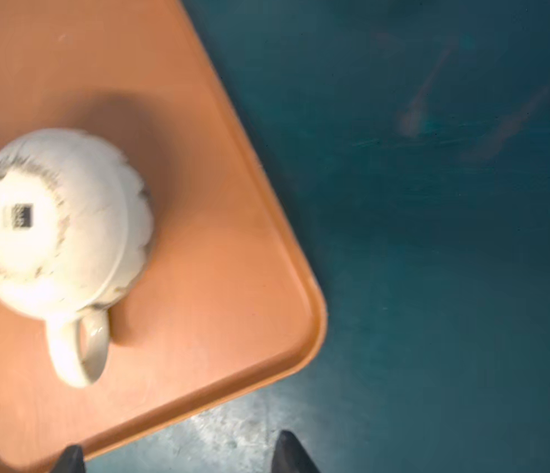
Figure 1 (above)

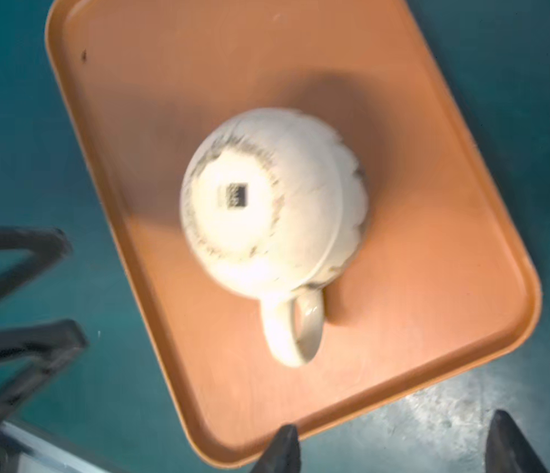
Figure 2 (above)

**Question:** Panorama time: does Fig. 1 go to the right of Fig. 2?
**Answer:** Yes

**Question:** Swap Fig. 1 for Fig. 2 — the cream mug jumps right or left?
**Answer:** Right

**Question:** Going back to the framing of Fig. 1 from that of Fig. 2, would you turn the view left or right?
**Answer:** Right

